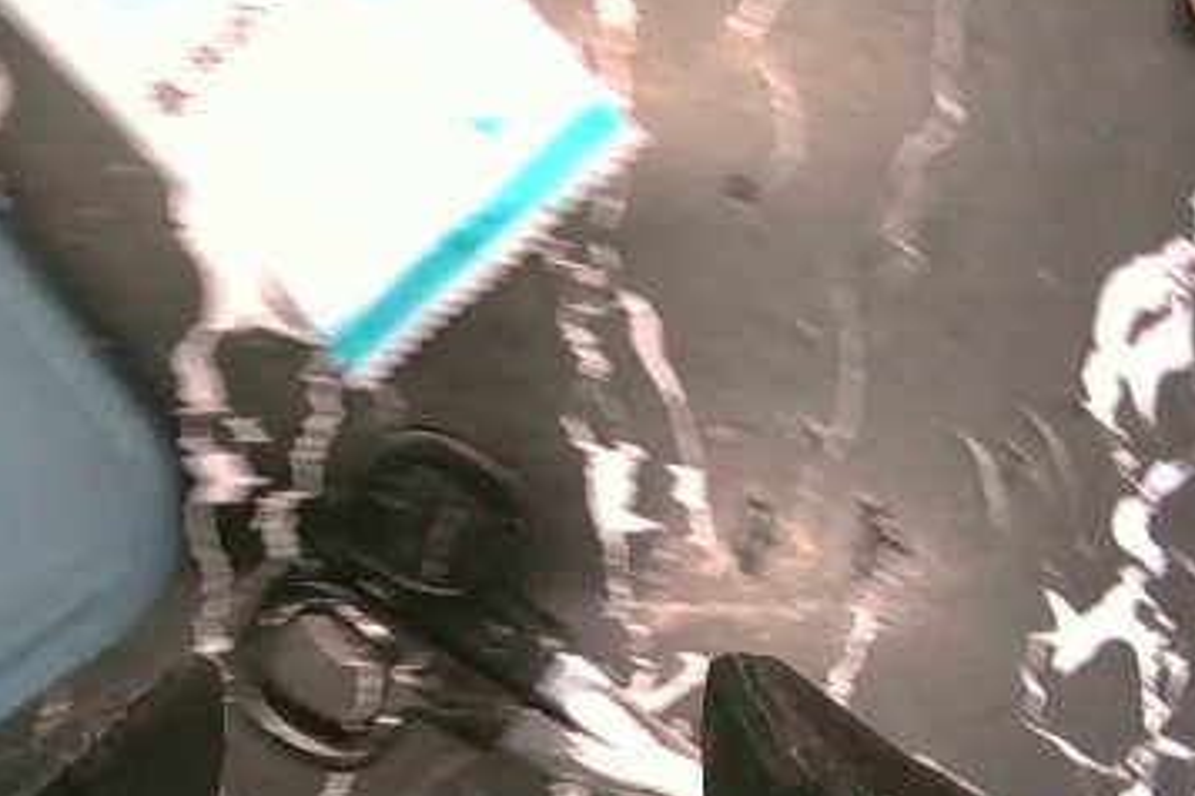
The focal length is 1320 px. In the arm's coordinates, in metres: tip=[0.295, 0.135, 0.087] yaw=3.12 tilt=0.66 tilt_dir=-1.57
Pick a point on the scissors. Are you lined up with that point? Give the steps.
Scissors: pixel (413, 566)
Spot straight below the gripper: (476, 535)
Error right in the picture ≈ -0.010 m
Error up in the picture ≈ -0.006 m
Picture right, in the arm's axes = (cos(yaw), sin(yaw)) = (cos(3.12), sin(3.12)) = (-1.000, 0.022)
Picture up, in the arm's axes = (-sin(yaw), cos(yaw)) = (-0.022, -1.000)
Move = error right × picture right + error up × picture up = -0.010 × (-1.000, 0.022) + (-0.006) × (-0.022, -1.000) = (0.010, 0.006) m
New position = tip + move = (0.295, 0.135) + (0.010, 0.006) = (0.305, 0.141) m
Distance to move = √(0.010² + 0.006²) = 0.012 m
Lined up (within 0.02 m)? 0.012 < 0.02, so yes
